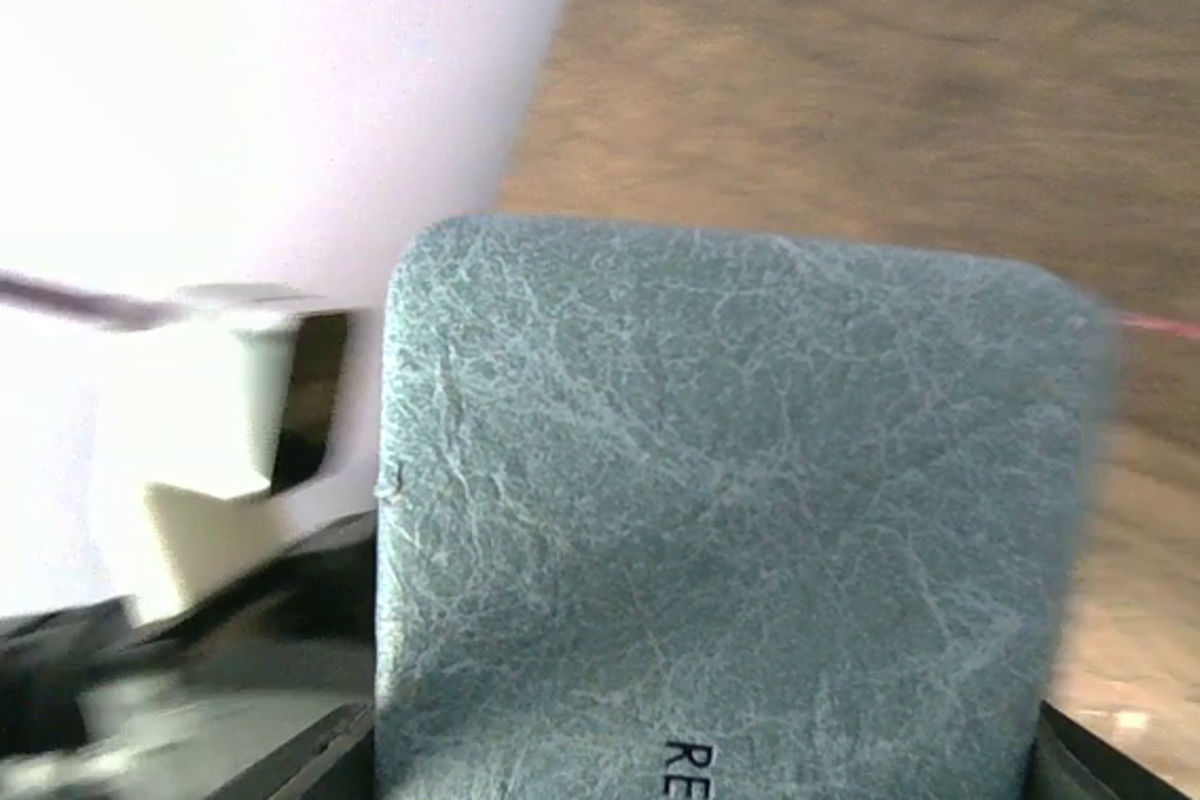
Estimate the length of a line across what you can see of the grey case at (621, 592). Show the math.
Actual size ~ 6.5 cm
Edges: (380, 582), (1060, 611)
Apparent size = sqrt((1060 - 380)**2 + (611 - 582)**2) = 681 px
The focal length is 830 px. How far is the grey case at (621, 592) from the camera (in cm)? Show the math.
Depth = focal length * actual size / apparent size = 830 * 6.5 / 681 = 7.9 cm
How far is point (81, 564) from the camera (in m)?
0.60
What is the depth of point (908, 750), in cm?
7.8
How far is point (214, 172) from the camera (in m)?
0.53
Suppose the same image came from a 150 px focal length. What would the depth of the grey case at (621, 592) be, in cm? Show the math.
Depth = focal length * actual size / apparent size = 150 * 6.5 / 681 = 1.4 cm
